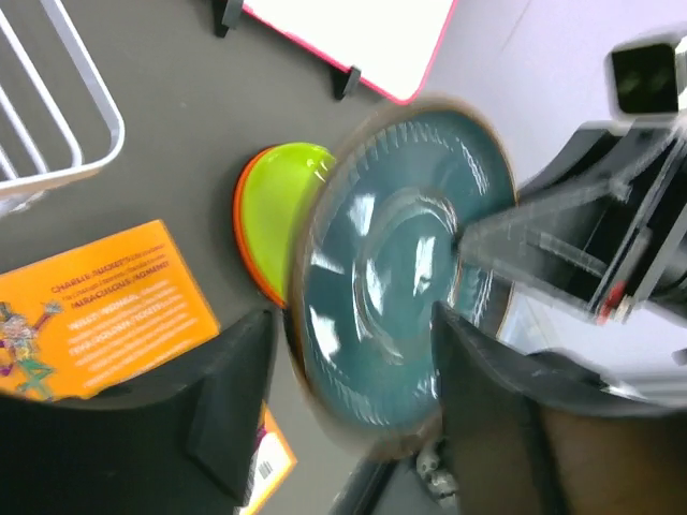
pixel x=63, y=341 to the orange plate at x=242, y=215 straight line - 5 inches
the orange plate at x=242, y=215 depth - 12 inches
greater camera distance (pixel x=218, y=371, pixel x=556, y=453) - pixel x=218, y=371
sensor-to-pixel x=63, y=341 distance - 9 inches
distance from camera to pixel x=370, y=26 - 17 inches
